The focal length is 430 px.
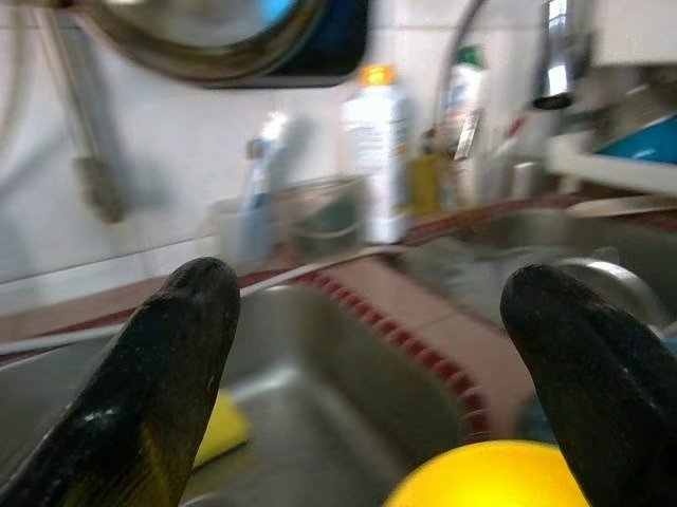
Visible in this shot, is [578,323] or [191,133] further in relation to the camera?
[191,133]

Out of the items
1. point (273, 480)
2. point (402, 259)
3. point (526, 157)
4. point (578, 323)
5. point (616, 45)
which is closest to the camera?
point (578, 323)

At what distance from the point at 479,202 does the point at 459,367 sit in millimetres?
425

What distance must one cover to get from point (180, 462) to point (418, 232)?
0.576 meters

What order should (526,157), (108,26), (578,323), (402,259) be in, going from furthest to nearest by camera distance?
(526,157), (402,259), (108,26), (578,323)

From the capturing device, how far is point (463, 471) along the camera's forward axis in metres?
0.180

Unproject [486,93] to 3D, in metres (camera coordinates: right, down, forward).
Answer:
(0.241, -0.267, 0.723)

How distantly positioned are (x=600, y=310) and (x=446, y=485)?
0.138 m

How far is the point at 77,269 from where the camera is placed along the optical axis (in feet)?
1.544

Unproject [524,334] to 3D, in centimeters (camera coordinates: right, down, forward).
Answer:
(3.9, 1.9, 9.3)

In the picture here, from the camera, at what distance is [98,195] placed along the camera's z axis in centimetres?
39.7

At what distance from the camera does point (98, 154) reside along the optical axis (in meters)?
0.421

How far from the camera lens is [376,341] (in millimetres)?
413

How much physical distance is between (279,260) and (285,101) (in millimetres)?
203

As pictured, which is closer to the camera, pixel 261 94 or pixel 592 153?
pixel 261 94

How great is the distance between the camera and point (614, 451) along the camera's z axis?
65 millimetres

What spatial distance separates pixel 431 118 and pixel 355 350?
1.324ft

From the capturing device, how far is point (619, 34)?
2.028 feet

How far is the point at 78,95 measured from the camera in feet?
1.312

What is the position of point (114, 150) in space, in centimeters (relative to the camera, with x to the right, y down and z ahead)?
(-24.8, -10.7, 45.4)

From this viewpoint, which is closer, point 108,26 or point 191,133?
point 108,26

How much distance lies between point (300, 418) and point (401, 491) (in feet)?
1.147

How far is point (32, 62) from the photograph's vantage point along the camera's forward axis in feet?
1.291
